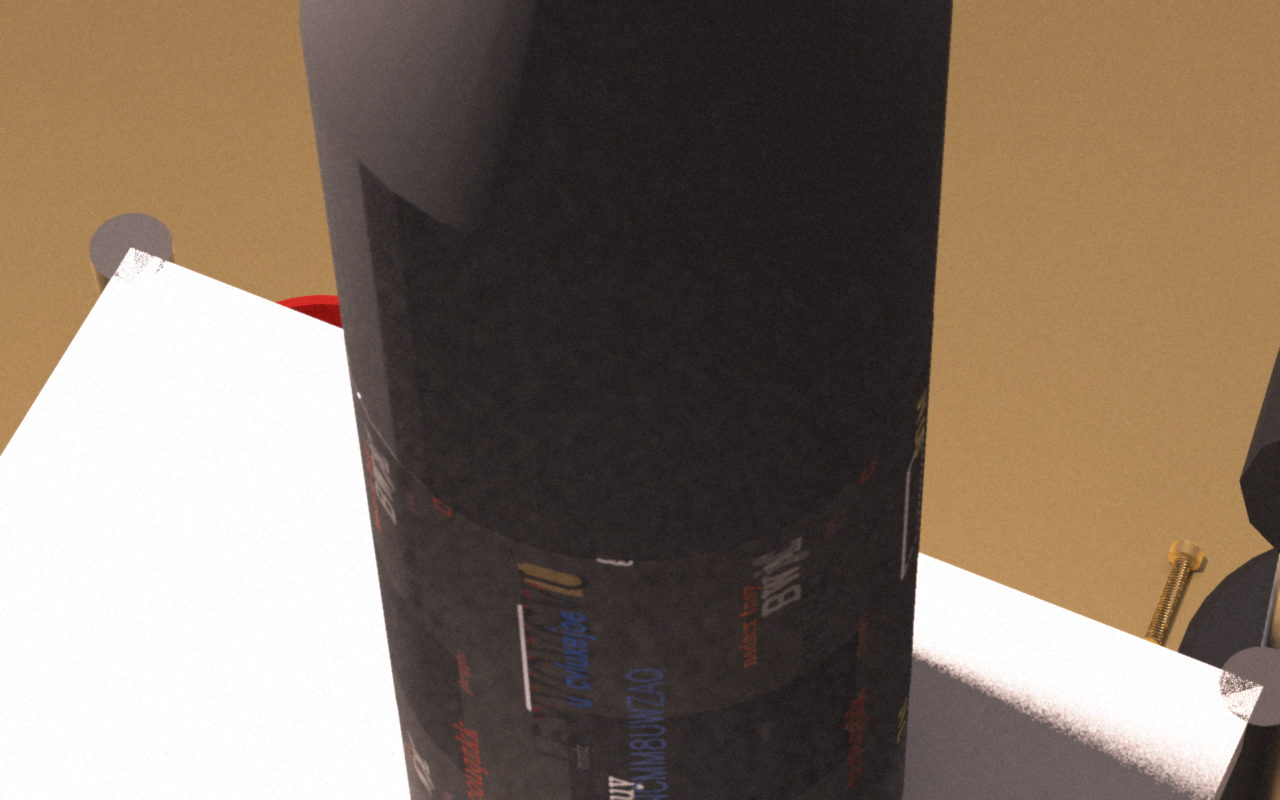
Give me the range from the camera to the bolt at x=1182, y=564. Answer in cm.
Answer: about 128.3 centimetres
Give me the range from the camera to the spot at pixel x=757, y=459. Answer in cm.
Answer: about 63.4 centimetres
Give me the range from the camera to the spot at pixel x=1134, y=20. Answer in cm.
Answer: about 139.2 centimetres
Give me the range from the camera to the spot at pixel x=355, y=18. Answer in cm.
Answer: about 59.2 centimetres
Give me the range from the camera to the spot at pixel x=67, y=367. Answer in cm.
Answer: about 85.4 centimetres
Give me the range from the camera to the spot at pixel x=308, y=190. Answer in cm.
Answer: about 136.5 centimetres
i need the depth for the spot at pixel x=451, y=391
Answer in cm.
Answer: about 62.7 centimetres
